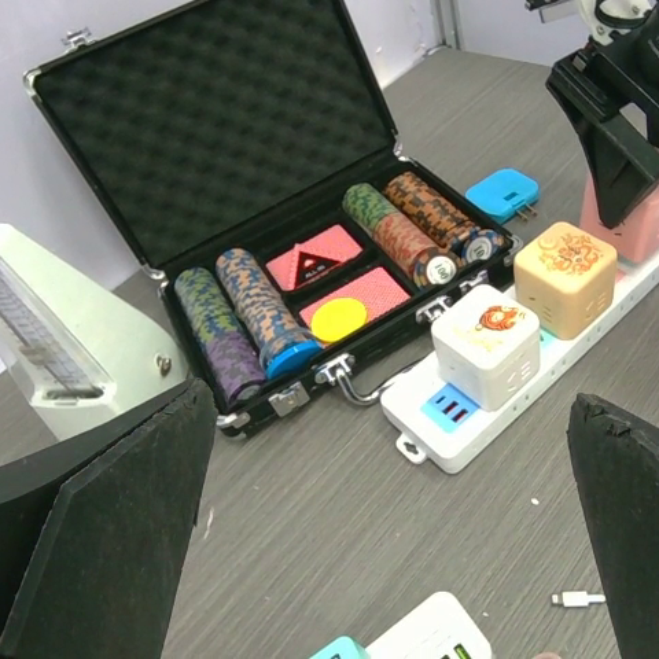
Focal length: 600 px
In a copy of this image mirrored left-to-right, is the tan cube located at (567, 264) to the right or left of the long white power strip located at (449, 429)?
left
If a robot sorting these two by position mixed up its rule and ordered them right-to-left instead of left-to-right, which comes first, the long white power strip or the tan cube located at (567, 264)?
the tan cube
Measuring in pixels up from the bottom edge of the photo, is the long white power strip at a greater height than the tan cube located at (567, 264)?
no
